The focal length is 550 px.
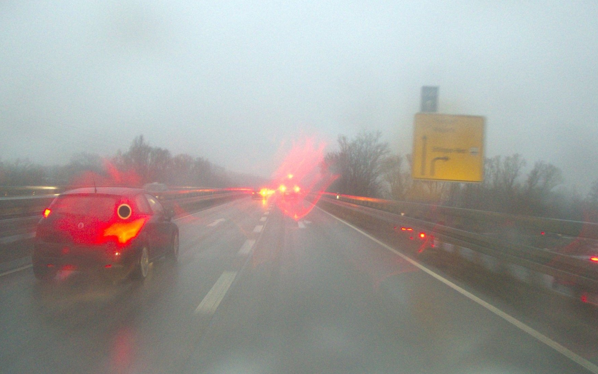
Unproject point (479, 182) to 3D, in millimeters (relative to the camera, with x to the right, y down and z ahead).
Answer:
(6268, -162, 18919)

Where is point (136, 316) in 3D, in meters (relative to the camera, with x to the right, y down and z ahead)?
(-1.94, 1.48, 6.62)

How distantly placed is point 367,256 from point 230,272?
33.4 feet

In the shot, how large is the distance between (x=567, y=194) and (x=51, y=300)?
641 inches

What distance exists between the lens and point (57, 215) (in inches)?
281

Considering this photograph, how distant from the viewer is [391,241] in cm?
1574

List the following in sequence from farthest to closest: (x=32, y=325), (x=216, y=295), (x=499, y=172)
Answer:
(x=499, y=172)
(x=216, y=295)
(x=32, y=325)

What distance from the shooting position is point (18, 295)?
22.9ft

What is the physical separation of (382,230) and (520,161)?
205 inches

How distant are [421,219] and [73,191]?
37.8ft

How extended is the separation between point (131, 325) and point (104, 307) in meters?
1.05

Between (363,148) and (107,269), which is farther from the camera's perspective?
(363,148)

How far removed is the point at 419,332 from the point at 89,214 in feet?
14.5

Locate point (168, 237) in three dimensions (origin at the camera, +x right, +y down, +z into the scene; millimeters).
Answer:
(-2408, 895, 10209)

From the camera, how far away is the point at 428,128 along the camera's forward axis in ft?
62.4

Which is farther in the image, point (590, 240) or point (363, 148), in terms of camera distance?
point (363, 148)

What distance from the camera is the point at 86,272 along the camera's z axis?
23.3 feet

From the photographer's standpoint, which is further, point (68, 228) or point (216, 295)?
point (216, 295)

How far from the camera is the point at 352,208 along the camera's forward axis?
19461 mm

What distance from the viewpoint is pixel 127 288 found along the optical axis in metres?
7.33

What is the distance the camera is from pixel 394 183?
19215 mm

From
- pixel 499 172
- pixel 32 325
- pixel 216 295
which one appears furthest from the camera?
pixel 499 172

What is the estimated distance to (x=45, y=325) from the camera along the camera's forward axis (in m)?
6.89
